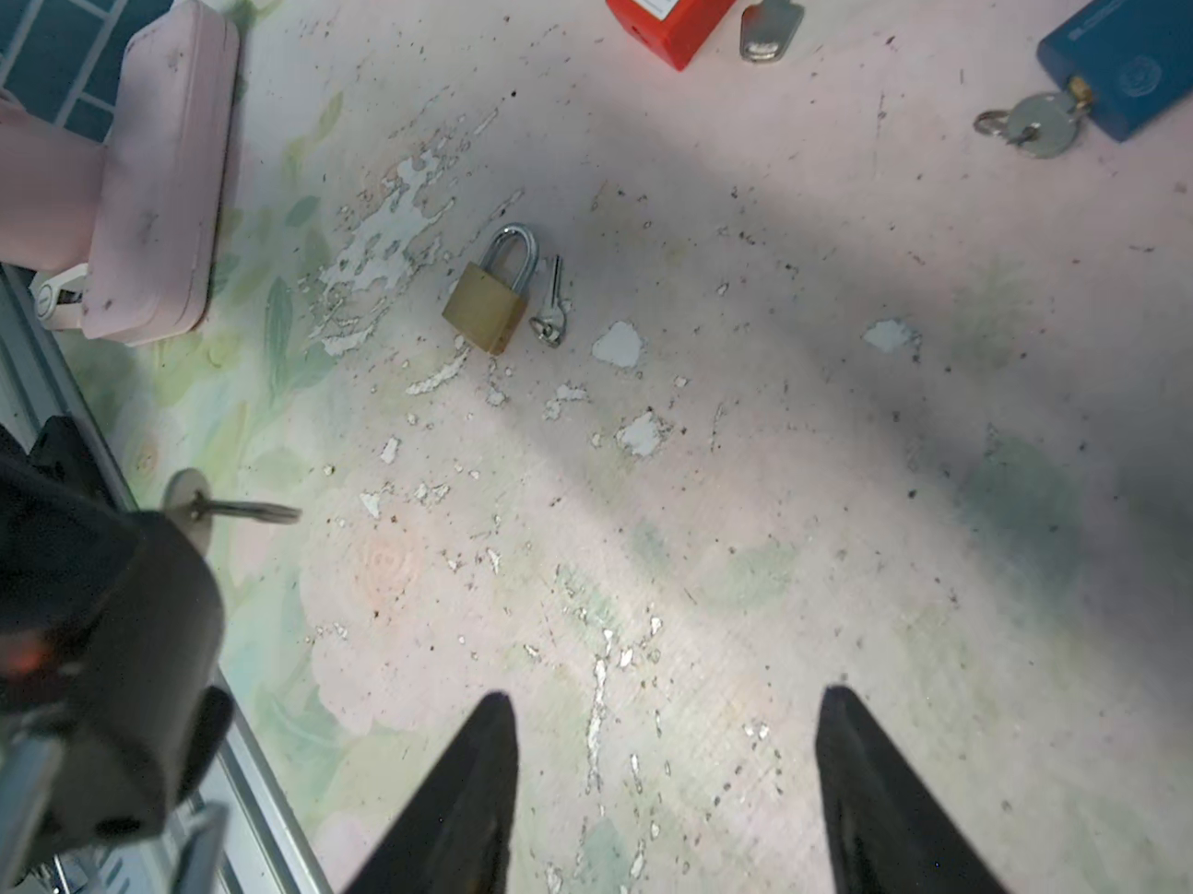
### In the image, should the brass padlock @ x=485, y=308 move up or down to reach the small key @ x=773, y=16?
Up.

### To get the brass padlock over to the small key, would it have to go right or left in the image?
Right.

